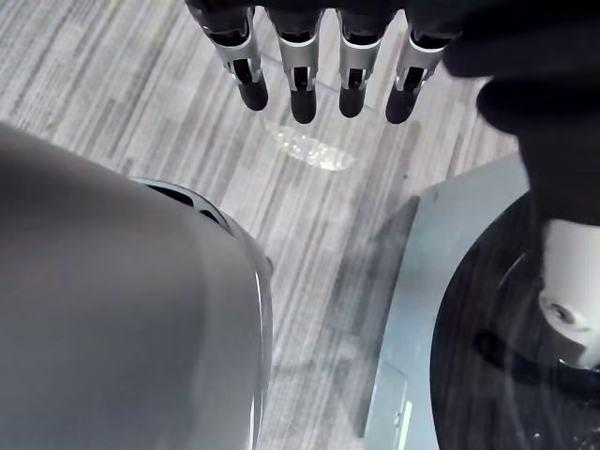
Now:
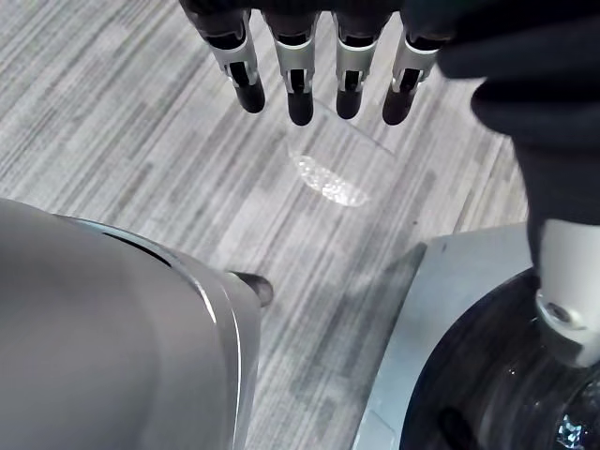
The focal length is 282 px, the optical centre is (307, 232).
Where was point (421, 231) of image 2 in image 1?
[412, 184]
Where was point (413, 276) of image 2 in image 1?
[409, 230]
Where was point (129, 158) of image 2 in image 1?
[109, 157]
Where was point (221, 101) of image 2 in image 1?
[188, 84]
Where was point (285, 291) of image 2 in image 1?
[284, 263]
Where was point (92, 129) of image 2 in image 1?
[67, 134]
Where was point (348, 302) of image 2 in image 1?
[348, 265]
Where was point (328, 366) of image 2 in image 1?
[337, 327]
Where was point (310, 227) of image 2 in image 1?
[300, 197]
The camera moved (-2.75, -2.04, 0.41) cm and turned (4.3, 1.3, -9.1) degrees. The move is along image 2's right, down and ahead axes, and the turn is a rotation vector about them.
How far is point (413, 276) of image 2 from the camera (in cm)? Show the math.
In image 1: (409, 230)
Lens distortion: small
Corrected for the turn = (409, 230) rotated by (-4.3, -1.3, 9.1) degrees = (400, 267)
Parallax in x = 400 - 413 = -13 px
Pixels from centre = 400 - 307 = 93 px
Depth = (focal length · move right - pixels from centre · move ahead) / parallax = (282 · (-2.75) - 93 · 0.41) / (-13) = (-775.5 - 38.13) / (-13) = -813.63 / (-13) = 62.6 cm
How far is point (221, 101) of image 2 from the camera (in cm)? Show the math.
In image 1: (188, 84)
Lens distortion: small
Corrected for the turn = (188, 84) rotated by (-4.3, -1.3, 9.1) degrees = (208, 92)
Parallax in x = 208 - 221 = -13 px
Pixels from centre = 208 - 307 = -99 px
Depth = (focal length · move right - pixels from centre · move ahead) / parallax = (282 · (-2.75) - (-99) · 0.41) / (-13) = (-775.5 - (-40.59)) / (-13) = -734.91 / (-13) = 56.5 cm
